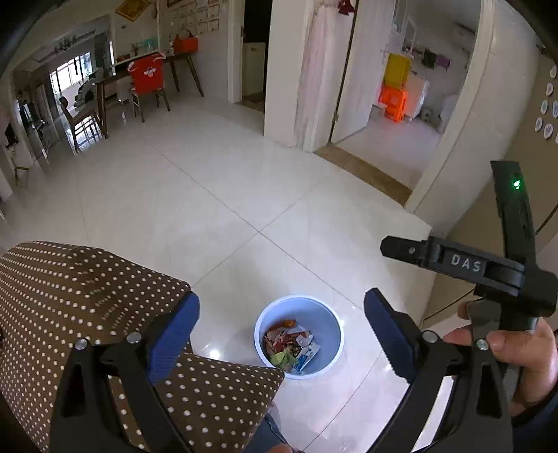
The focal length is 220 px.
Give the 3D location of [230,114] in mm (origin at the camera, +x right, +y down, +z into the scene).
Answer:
(-541, -1311, 2061)

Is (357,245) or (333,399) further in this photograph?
(357,245)

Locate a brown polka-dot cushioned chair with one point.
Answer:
(87, 296)

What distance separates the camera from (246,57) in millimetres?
2018

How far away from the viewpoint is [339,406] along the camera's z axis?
60.1 cm

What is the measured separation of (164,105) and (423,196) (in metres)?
3.268

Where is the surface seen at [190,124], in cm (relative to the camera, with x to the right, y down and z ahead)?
(-90.7, -111.1, 186.8)

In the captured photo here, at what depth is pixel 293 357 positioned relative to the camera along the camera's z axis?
655 mm

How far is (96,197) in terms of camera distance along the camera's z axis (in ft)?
3.850

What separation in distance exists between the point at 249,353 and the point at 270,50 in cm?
181.6

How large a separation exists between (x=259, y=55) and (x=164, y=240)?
2683mm

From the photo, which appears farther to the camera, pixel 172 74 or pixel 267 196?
pixel 172 74

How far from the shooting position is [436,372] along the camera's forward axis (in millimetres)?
45

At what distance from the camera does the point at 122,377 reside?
0.141ft

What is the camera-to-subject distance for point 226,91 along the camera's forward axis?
2244mm

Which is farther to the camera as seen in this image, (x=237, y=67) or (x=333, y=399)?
(x=237, y=67)

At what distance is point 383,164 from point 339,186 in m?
0.653

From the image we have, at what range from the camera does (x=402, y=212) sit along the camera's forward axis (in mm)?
1300

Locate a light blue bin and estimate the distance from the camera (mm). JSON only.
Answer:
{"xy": [327, 324], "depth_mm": 634}
